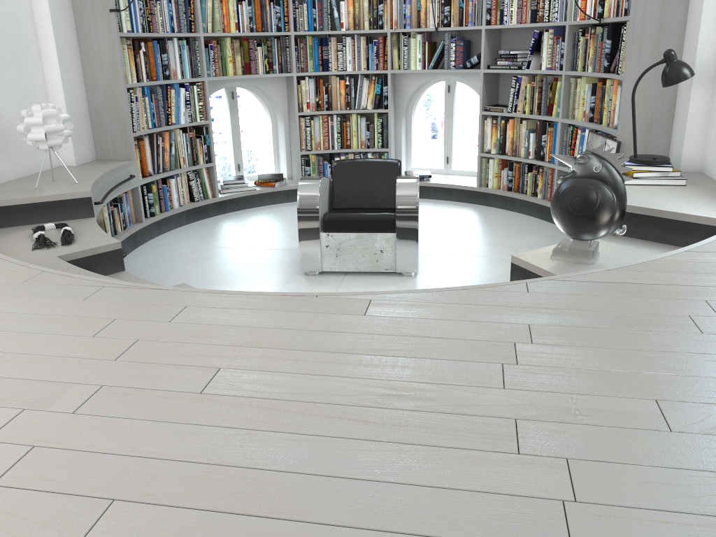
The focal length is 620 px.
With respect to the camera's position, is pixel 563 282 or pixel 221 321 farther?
pixel 563 282

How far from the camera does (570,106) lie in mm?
5083

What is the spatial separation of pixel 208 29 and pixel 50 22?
143 cm

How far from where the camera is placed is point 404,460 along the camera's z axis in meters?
1.30

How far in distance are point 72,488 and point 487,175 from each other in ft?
17.2

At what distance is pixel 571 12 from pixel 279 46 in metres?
2.68

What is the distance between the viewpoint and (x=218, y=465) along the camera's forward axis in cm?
131

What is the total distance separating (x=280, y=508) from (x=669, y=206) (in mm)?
2766

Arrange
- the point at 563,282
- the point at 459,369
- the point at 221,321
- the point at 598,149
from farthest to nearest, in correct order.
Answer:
1. the point at 598,149
2. the point at 563,282
3. the point at 221,321
4. the point at 459,369

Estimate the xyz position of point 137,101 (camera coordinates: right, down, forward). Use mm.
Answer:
(-1774, -1191, 4983)

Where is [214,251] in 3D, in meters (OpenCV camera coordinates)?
(-1.14, 0.01, 4.92)

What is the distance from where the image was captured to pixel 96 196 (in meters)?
4.20

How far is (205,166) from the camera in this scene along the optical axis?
576 cm

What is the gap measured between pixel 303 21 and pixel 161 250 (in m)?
2.64

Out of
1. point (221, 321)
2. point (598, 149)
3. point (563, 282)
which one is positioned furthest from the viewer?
point (598, 149)

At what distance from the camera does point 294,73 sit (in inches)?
238

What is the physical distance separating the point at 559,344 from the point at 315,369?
703 millimetres

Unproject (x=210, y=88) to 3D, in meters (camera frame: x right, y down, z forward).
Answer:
(-1.43, -1.57, 6.01)

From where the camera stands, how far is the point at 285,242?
5.10m

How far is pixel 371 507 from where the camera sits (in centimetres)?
117

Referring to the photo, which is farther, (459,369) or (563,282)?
(563,282)

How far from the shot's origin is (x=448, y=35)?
5822 millimetres

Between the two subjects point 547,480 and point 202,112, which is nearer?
point 547,480
